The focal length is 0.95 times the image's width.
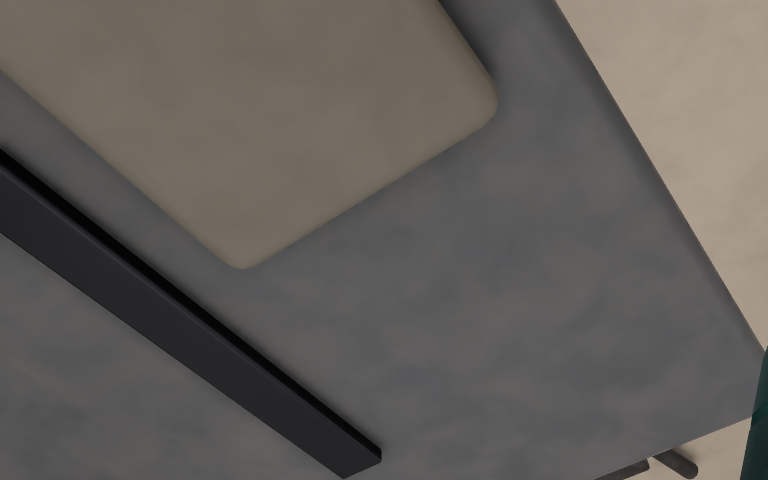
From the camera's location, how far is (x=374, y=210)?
0.37m

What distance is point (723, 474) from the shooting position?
2.38m

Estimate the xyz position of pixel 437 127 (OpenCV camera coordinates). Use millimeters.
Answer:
(23, -48, 311)

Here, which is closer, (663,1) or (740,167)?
(663,1)

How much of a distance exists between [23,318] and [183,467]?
16.1 cm

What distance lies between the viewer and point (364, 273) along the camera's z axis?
15.73 inches

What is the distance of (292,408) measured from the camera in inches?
17.78

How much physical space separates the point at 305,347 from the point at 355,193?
137 millimetres

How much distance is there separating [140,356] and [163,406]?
0.05 meters

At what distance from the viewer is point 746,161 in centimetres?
161.0

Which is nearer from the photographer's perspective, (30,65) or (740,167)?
(30,65)

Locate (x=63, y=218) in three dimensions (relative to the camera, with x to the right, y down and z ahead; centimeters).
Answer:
(-15.6, -1.0, 35.6)

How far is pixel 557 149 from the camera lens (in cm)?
35.3

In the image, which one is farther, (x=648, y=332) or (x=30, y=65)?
(x=648, y=332)

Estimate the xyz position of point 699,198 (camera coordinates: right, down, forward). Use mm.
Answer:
(722, -95, 1670)

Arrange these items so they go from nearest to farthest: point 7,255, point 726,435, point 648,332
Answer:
point 7,255, point 648,332, point 726,435

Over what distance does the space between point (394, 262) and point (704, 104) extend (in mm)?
1335

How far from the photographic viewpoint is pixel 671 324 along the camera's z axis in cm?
43.1

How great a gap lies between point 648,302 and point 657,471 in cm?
218.7

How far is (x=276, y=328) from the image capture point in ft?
1.39

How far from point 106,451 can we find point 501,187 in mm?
325

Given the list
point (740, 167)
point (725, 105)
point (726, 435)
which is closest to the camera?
point (725, 105)

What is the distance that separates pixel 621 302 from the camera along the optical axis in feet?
1.37
